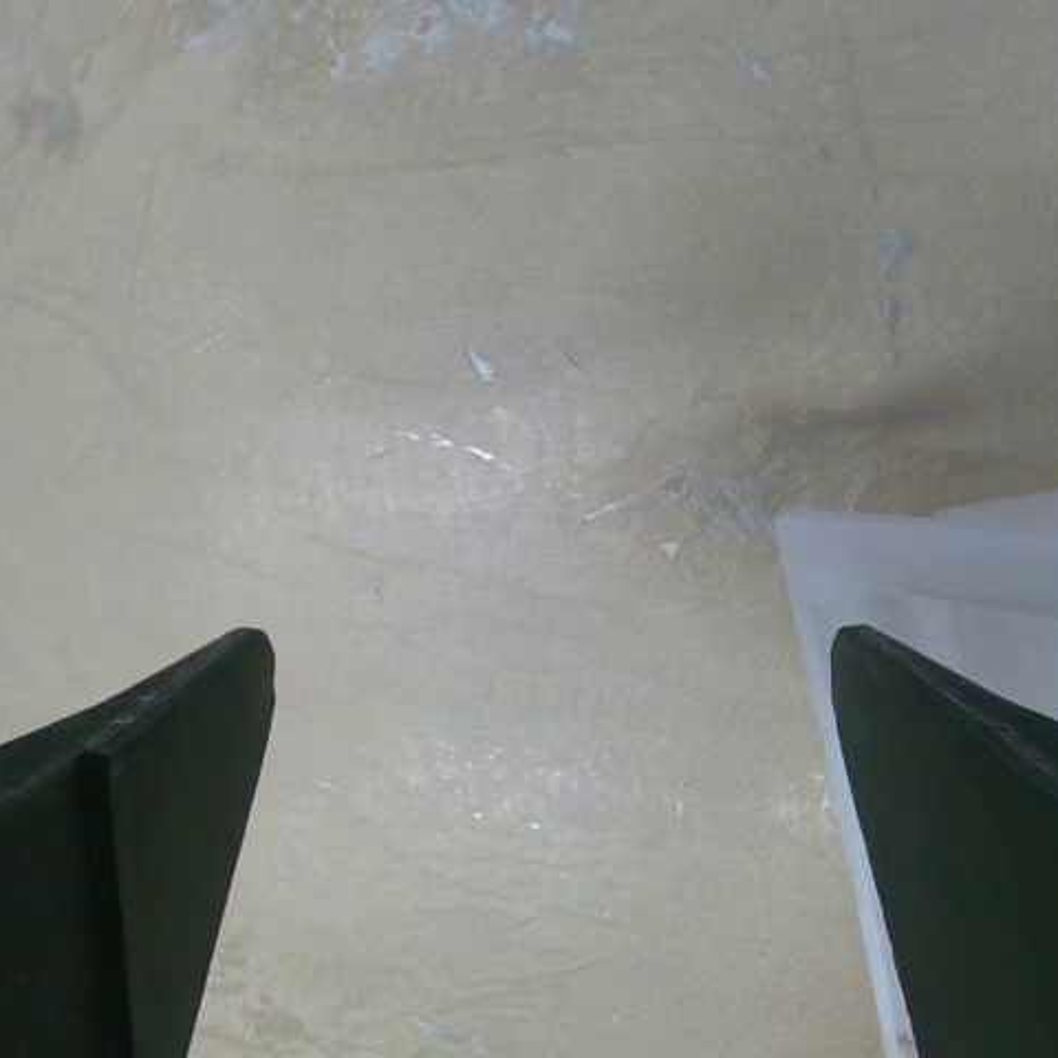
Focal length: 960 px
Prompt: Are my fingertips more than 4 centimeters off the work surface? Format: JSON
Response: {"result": true}

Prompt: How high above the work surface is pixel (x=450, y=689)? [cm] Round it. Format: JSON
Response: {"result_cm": 0}

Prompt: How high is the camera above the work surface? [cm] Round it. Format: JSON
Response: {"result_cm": 20}

